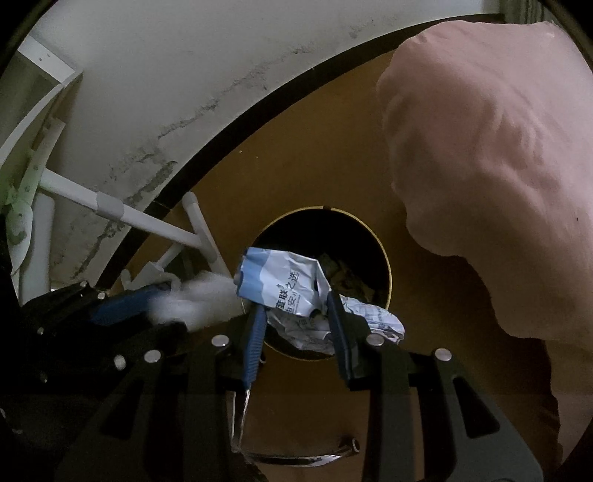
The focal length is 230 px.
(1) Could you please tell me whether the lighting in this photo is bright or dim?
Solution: The lighting is rather dim, with deep shadows in places.
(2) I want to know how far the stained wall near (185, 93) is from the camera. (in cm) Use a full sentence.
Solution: Relative to the camera, the stained wall near (185, 93) sits at a depth of 50.5 cm.
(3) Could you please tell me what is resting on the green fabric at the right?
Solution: The fabric at the right is actually pink.
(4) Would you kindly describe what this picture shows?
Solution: A dark gripper holds a crumpled, printed wrapper over a round black bin on a brown floor, with pink fabric on one side and a marked, pale wall behind.
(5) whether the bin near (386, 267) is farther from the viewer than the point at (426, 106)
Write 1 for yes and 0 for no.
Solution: 1
